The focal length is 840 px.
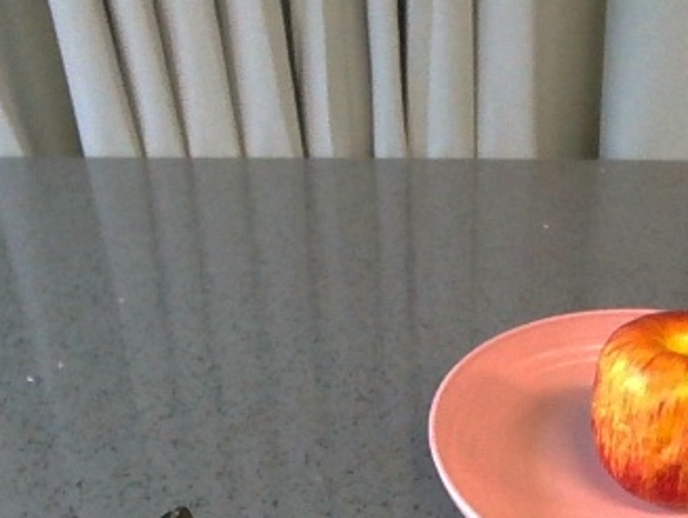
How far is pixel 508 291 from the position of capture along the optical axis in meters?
0.497

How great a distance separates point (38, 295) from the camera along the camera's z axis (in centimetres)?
52.7

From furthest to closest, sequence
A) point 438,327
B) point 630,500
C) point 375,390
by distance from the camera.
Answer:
point 438,327
point 375,390
point 630,500

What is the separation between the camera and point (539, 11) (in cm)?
66.6

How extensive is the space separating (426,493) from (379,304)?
17.2 cm

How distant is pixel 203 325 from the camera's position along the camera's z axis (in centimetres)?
47.9

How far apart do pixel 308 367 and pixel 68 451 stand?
0.117 metres

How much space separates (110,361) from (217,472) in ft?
0.394

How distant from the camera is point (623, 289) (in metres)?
0.488

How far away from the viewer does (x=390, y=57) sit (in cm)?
69.6

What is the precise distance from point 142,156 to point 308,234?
245mm

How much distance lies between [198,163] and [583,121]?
1.100 ft

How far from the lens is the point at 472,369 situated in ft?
1.206

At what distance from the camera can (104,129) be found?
0.759m

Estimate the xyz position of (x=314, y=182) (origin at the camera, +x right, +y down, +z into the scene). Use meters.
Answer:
(-0.022, -0.061, 0.696)

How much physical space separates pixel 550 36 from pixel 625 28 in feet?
0.202

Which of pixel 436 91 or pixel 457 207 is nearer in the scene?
pixel 457 207

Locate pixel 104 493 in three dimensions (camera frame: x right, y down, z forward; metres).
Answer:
(-0.096, 0.095, 0.348)

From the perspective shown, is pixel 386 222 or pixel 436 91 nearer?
pixel 386 222

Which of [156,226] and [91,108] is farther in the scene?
[91,108]

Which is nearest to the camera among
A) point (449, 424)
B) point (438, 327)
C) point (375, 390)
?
point (449, 424)

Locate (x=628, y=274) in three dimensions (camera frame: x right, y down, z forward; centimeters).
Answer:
(17.7, 0.9, 50.7)

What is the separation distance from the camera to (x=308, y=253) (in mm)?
563
